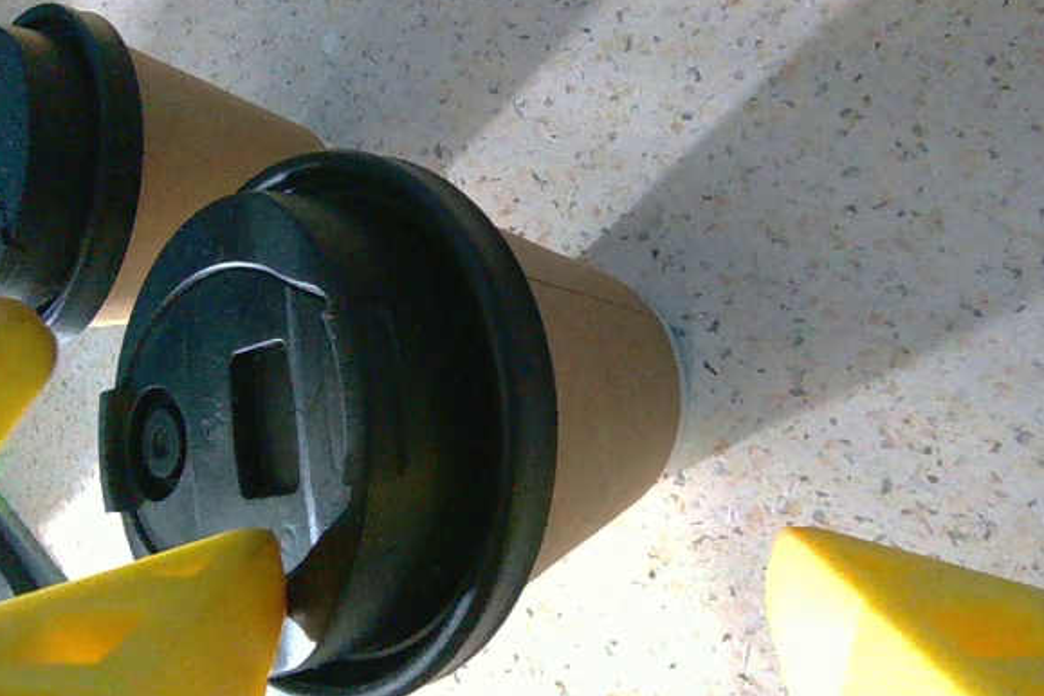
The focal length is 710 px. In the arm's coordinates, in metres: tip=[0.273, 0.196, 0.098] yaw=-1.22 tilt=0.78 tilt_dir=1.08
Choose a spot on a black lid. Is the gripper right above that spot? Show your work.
Black lid: pixel (334, 384)
Spot straight below the gripper: (525, 565)
Offset right in the picture ~ -0.015 m
Offset up in the picture ~ 0.024 m
Picture right, in the arm's axes = (cos(yaw), sin(yaw)) = (cos(-1.22), sin(-1.22)) = (0.344, -0.939)
Picture up, in the arm's axes = (-sin(yaw), cos(yaw)) = (0.939, 0.344)
Move = offset right * picture right + offset up * picture up = -0.015 * (0.344, -0.939) + 0.024 * (0.939, 0.344) = (0.017, 0.022) m
Target = tip + move = (0.273, 0.196) + (0.017, 0.022) = (0.290, 0.218) m
Length of the move = sqrt(0.017**2 + 0.022**2) = 0.028 m
Lined up (within 0.02 m)? 0.028 >= 0.02, so no
